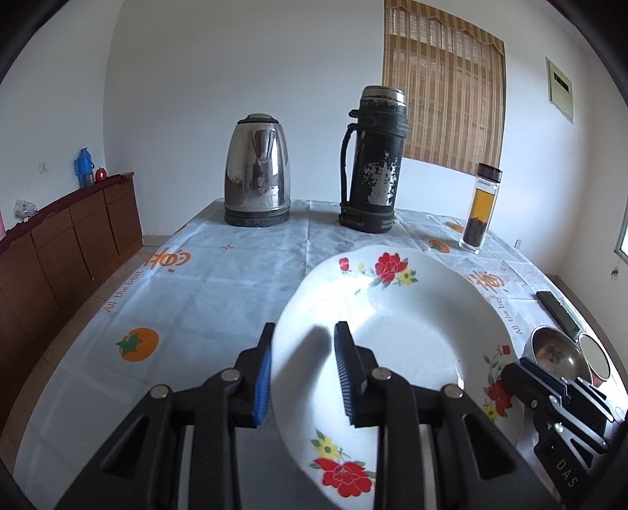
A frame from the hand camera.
Operator: What's the depth of the point at <285, 344> in this frame?
Robot: 0.105 m.
Operator: Please report the distance between the lens and the point at <434, 147>.
Robot: 1.539 m.
Operator: Along the viewing direction, how far away is the point at <388, 316>?
Robot: 0.153 m.
Operator: I'm trying to figure out how much farther back the point at <309, 190> is than the point at <244, 253>. Any idea?
Robot: 1.368 m.
Operator: I need the actual distance from the point at <434, 147> to the point at <388, 316>, not the on-screen one.
Robot: 1.958 m.
Operator: Report the point-to-point distance between the point at <285, 344> and the point at <244, 253>.
Robot: 0.325 m.
